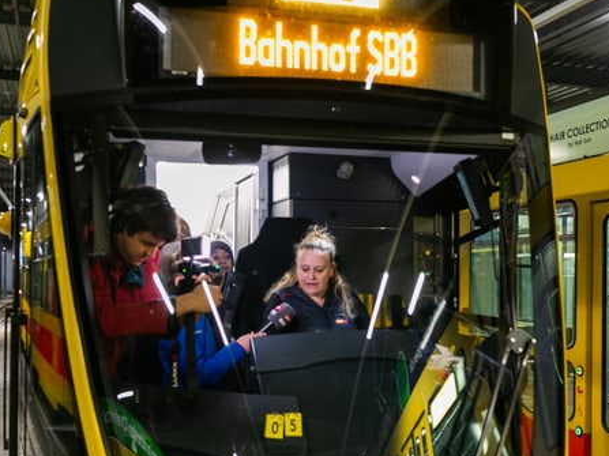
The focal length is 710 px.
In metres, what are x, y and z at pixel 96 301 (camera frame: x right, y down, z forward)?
(-0.64, 0.23, 2.18)

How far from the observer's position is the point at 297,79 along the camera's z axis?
2.29 meters

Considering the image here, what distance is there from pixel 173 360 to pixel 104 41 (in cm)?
115

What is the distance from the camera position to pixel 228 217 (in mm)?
2994

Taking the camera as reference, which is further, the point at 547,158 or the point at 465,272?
the point at 465,272

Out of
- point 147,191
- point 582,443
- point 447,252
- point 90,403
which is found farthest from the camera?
point 582,443

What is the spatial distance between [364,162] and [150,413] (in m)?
1.38

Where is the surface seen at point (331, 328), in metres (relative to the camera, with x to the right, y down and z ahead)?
(0.11, 0.43, 3.03)

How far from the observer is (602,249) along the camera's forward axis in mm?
4449

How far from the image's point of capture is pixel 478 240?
288 centimetres

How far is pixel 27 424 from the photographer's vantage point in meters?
2.42

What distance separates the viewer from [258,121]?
7.63ft

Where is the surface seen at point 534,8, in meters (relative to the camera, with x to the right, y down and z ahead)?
(2.74, -2.62, 8.70)

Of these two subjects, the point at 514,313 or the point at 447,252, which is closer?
the point at 514,313

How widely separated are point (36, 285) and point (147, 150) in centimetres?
60

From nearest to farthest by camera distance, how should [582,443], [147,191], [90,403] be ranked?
[90,403]
[147,191]
[582,443]

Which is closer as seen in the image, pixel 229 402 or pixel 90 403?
pixel 90 403

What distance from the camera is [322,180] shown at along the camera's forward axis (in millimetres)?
3132

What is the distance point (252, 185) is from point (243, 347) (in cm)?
69

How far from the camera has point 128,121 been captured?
7.25ft

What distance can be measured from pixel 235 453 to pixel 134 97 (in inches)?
49.6

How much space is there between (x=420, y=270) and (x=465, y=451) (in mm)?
850

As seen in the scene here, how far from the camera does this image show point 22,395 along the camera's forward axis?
8.29 ft
